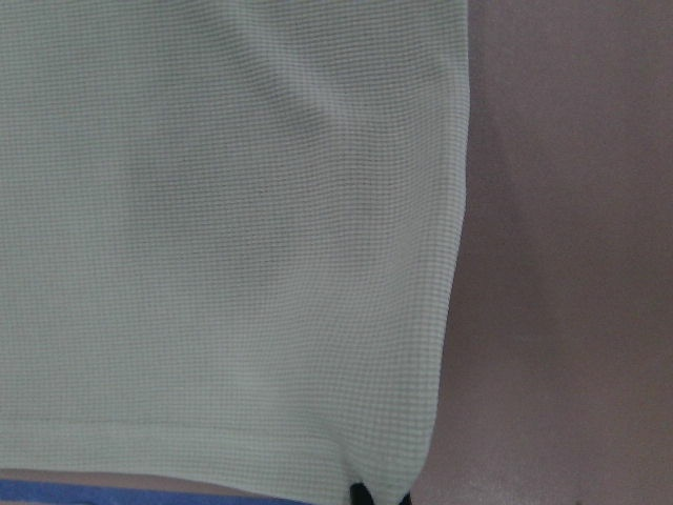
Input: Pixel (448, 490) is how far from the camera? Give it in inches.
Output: 8 in
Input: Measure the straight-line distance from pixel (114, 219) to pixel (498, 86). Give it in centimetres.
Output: 17 cm
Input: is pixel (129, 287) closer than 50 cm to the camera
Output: Yes
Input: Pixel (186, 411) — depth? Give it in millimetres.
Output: 201 mm
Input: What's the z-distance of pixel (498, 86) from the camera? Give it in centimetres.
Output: 19 cm
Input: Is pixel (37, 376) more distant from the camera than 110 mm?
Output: Yes
